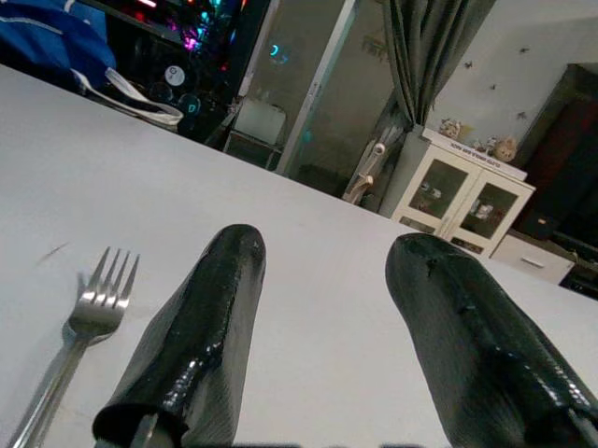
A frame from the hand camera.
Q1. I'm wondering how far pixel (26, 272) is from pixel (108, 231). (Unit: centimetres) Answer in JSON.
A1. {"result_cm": 7.5}

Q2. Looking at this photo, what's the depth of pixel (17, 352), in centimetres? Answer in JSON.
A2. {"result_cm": 17.4}

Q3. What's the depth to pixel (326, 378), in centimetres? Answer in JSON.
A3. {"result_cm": 24.2}

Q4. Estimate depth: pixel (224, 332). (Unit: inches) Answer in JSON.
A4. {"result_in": 2.4}

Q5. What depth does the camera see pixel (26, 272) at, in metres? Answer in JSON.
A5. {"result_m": 0.222}

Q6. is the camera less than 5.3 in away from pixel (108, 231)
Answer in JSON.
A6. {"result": false}

